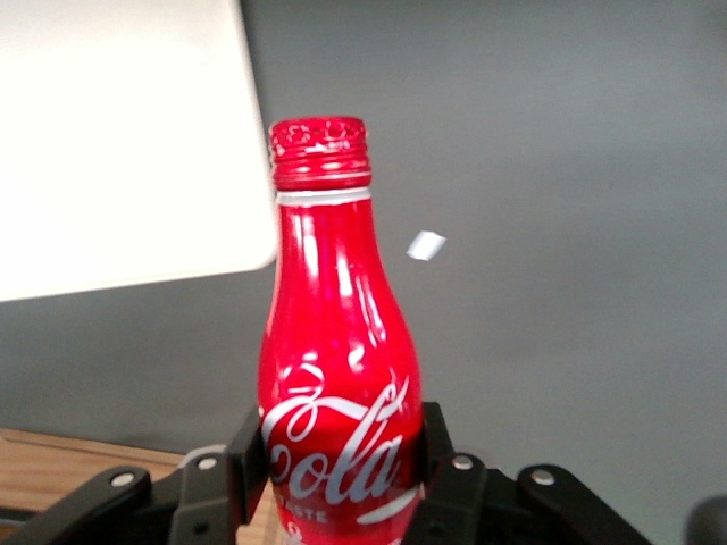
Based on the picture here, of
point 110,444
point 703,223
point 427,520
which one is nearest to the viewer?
point 427,520

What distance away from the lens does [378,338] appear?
118 mm

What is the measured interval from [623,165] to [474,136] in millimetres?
153

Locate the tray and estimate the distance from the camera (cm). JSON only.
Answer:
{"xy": [126, 147], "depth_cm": 38.1}

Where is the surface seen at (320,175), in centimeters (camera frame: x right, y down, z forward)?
(-1.2, -2.5, 11.0)

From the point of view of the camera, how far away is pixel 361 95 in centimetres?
38.3

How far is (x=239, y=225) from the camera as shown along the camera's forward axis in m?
0.41

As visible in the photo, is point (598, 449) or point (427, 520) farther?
point (598, 449)

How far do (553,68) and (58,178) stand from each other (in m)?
0.45

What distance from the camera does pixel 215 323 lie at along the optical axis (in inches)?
17.41

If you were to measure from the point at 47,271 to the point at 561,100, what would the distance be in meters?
0.51

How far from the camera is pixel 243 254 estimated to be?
0.42 m

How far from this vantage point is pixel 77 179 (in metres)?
0.39

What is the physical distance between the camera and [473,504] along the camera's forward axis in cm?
8.8

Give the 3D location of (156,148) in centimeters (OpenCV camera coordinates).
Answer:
(-18.7, -11.0, 38.3)

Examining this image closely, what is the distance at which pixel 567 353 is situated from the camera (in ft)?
1.60

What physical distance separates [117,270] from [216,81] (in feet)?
0.66
